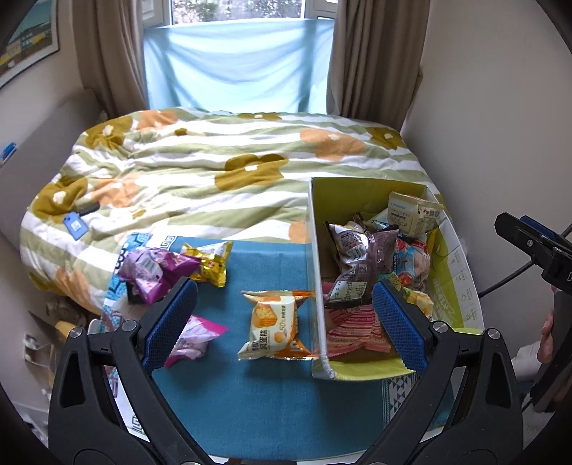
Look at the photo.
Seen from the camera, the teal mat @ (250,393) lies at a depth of 10 in.
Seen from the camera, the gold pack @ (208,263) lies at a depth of 14 in.
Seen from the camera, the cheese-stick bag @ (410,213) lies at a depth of 13 in.
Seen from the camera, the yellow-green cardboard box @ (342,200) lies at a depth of 16 in.
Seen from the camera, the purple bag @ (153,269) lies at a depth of 11 in.
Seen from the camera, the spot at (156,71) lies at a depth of 40 in.
